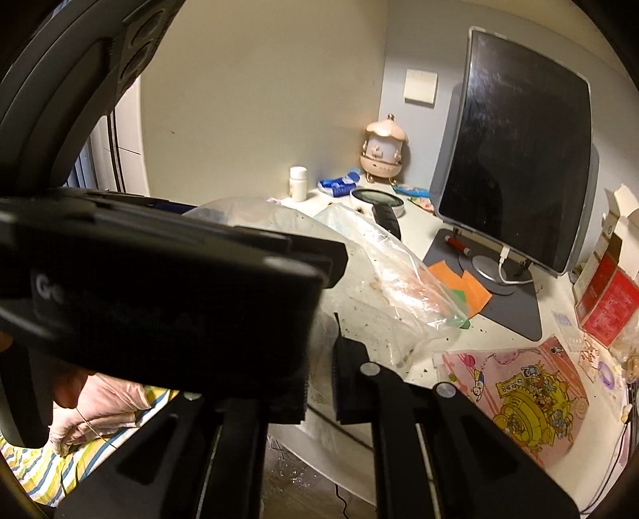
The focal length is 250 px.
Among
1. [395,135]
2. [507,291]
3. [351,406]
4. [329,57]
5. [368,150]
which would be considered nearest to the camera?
[351,406]

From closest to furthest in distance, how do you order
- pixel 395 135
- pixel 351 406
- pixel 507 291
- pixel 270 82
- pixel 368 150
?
1. pixel 351 406
2. pixel 507 291
3. pixel 270 82
4. pixel 395 135
5. pixel 368 150

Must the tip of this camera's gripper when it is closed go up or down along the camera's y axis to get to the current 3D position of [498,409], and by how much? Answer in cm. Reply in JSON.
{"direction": "down", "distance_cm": 8.8}

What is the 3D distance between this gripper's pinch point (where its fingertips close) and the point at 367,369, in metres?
0.054

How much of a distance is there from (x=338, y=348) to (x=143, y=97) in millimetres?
320

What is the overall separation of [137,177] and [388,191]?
0.628 metres

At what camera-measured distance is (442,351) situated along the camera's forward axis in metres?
0.199

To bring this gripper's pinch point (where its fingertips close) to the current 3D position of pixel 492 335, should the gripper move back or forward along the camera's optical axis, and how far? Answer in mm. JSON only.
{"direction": "forward", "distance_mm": 87}

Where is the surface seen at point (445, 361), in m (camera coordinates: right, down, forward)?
(0.115, 0.087, 0.186)

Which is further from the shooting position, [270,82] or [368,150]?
[368,150]

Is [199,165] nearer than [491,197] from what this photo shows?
No

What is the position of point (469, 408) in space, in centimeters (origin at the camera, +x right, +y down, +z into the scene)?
(4.6, 4.4, 5.4)

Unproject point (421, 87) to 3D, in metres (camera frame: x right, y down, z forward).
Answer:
(0.267, -0.449, 0.459)

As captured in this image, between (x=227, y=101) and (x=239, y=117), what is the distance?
0.035 m

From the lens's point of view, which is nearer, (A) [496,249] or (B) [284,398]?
(B) [284,398]

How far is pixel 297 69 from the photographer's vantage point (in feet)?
1.058

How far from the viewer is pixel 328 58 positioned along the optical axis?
354mm

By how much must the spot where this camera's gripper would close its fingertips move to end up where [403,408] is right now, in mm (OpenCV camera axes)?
(24, 5, -71)

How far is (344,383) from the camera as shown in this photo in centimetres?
7.4

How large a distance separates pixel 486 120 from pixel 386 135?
0.317 metres

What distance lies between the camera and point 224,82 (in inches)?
9.76

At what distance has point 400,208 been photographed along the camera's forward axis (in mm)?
421

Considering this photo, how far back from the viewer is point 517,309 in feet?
0.810

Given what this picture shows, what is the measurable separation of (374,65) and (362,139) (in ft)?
0.704

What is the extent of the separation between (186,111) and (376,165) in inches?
17.73

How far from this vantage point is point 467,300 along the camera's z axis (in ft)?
0.813

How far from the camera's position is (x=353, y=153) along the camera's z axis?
0.568 m
